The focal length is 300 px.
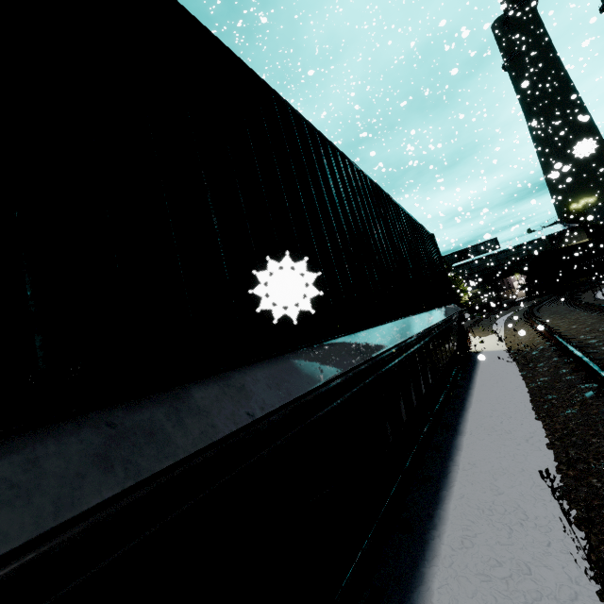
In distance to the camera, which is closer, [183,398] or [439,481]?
[183,398]

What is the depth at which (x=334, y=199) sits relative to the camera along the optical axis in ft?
10.9

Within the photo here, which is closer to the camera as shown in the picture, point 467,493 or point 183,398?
point 183,398

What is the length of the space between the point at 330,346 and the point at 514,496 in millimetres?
2147

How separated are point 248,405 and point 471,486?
2687mm

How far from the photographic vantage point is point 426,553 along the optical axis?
2148mm

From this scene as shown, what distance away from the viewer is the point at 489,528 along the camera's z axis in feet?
7.50

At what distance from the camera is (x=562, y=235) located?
43125mm

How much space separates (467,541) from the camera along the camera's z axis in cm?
218

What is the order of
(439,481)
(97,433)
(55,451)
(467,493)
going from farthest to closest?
(439,481) → (467,493) → (97,433) → (55,451)

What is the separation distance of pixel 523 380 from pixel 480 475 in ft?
12.7

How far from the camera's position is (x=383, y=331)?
310 centimetres

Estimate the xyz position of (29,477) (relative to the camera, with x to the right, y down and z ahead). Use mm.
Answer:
(-645, 415, 715)

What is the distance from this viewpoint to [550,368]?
595 centimetres

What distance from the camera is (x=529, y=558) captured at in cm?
199

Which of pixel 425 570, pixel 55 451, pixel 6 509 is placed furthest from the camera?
pixel 425 570

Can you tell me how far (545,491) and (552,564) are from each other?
0.90 metres

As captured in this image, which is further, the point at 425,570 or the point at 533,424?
the point at 533,424

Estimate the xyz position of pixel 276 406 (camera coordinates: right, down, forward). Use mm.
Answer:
(-113, 470, 1361)

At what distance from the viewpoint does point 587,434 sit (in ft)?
10.7

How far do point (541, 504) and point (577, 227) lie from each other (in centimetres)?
5539

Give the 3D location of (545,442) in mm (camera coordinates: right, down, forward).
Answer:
(2785, 1606, 3461)

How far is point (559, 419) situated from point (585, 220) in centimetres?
6953
